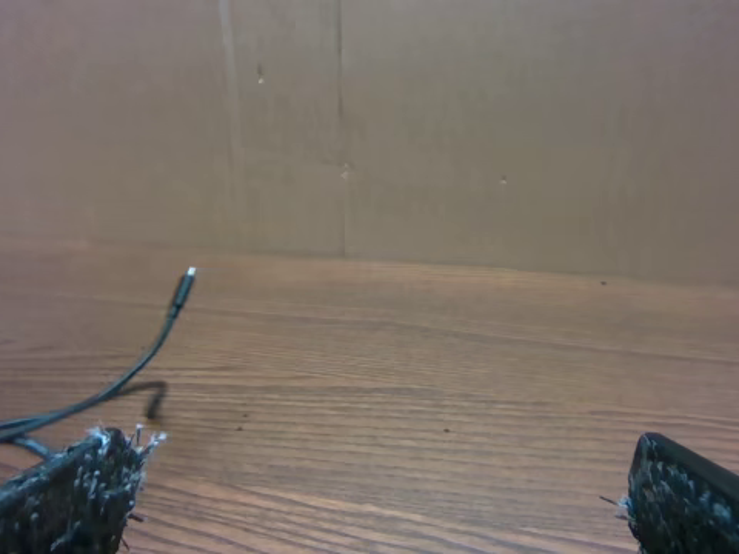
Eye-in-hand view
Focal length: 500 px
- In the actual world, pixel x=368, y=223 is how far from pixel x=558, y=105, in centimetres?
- 26.0 cm
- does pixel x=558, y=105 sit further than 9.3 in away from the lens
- yes
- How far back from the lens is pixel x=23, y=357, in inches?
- 18.3 in
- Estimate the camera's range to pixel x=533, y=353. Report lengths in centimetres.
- 45.1 cm
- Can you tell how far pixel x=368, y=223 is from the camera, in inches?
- 25.1 in
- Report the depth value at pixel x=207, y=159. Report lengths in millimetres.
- 653 mm
